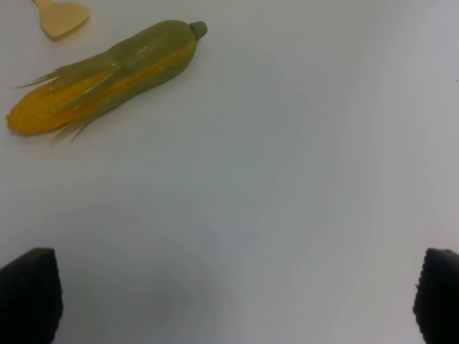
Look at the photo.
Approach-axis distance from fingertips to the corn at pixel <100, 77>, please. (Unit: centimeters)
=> About 30.3 cm
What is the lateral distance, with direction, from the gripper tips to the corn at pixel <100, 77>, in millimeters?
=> Left 111 mm
